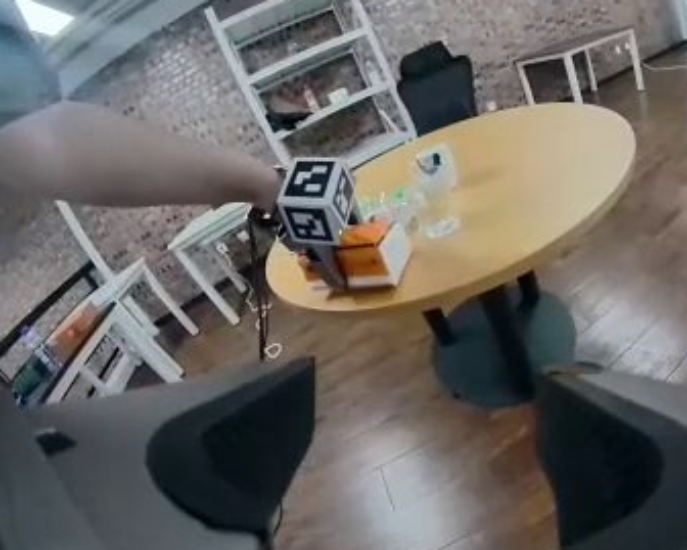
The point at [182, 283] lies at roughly 313.5 centimetres from the camera.
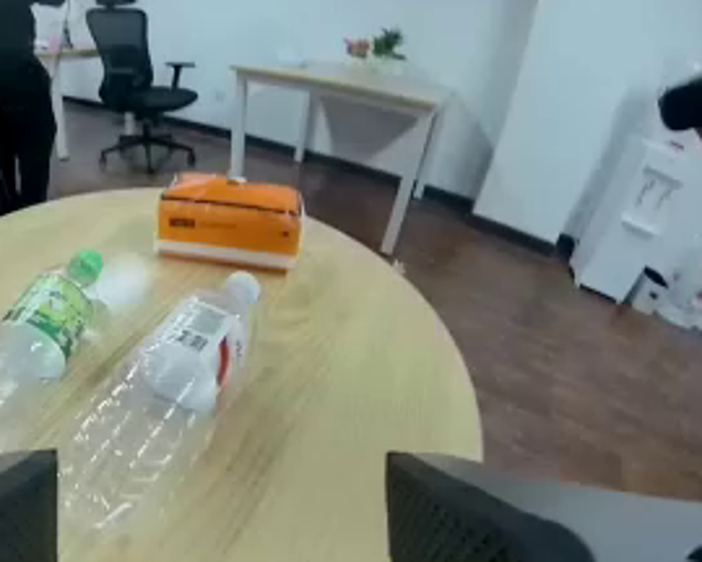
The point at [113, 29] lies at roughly 188.2 centimetres from the camera.
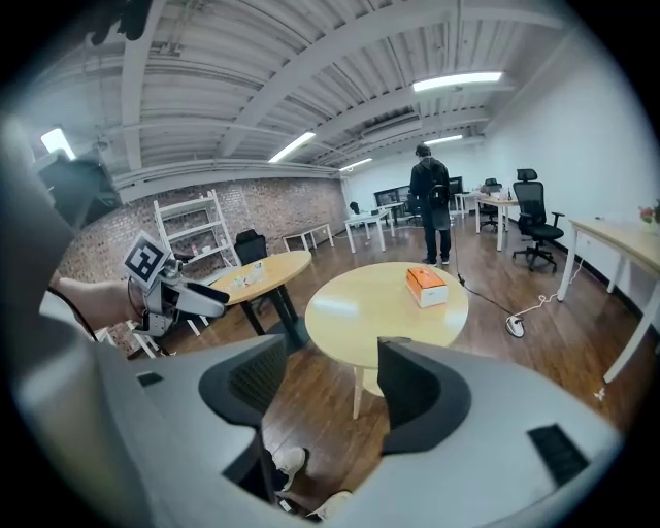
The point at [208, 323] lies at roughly 198.4 centimetres from the camera.
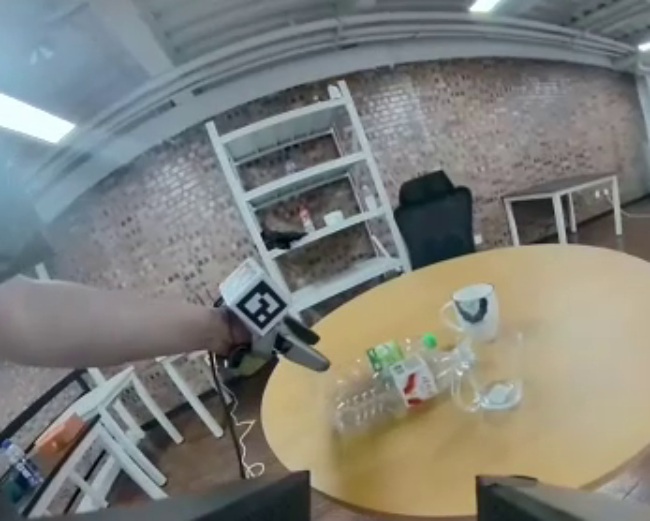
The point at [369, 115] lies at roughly 273.1 centimetres from the camera.
